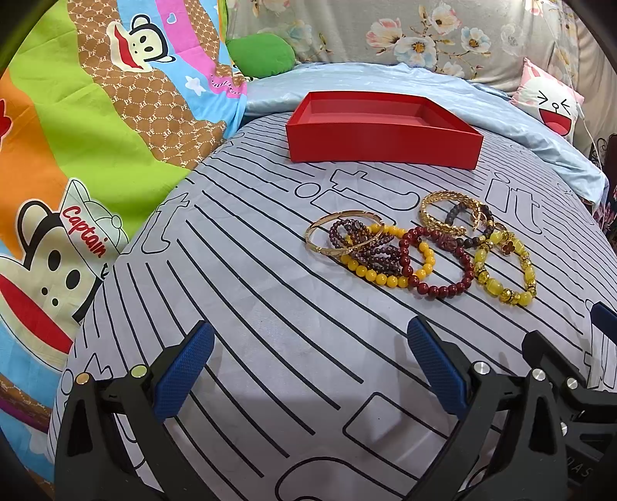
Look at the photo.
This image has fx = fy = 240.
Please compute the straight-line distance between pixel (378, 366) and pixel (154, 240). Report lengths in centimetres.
22.0 cm

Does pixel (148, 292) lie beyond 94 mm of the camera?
yes

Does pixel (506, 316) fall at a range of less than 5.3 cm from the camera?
no

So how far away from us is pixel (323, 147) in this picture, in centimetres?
25.0 cm

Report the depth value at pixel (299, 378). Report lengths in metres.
0.113 m

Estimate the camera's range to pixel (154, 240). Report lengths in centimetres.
19.9 cm

